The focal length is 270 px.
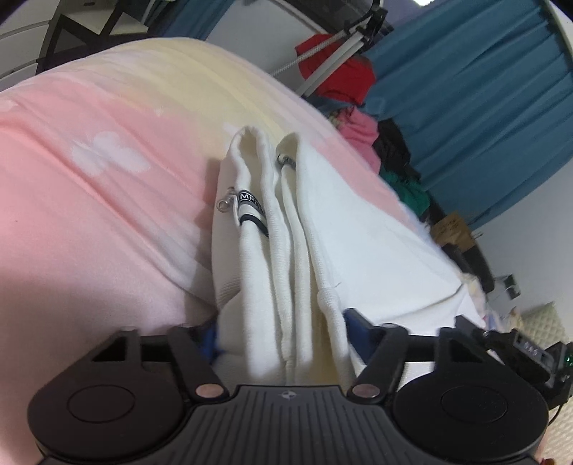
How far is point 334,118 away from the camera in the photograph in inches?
52.36

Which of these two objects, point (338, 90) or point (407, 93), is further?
point (407, 93)

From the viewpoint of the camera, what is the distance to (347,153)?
524 mm

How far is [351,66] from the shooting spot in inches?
41.23

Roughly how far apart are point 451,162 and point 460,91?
55.4cm

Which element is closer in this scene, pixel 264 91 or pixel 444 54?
pixel 264 91

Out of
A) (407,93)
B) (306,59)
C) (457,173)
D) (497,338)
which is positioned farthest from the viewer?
(457,173)

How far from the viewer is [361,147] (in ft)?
4.253

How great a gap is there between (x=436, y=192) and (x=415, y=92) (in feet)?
2.697

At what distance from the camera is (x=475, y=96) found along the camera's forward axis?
4.081ft

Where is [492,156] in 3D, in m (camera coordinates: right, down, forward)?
(1.559, -0.701, 1.516)

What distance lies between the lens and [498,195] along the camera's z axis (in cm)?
174.3

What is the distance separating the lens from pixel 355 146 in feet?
4.209

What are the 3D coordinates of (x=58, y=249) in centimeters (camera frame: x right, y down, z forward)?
(-12.9, 0.1, 11.2)

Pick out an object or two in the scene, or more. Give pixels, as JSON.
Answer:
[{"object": "white garment", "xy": [287, 257]}]

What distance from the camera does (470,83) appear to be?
1.194 m

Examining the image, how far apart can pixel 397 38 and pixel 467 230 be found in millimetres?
1406

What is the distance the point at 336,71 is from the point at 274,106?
931mm
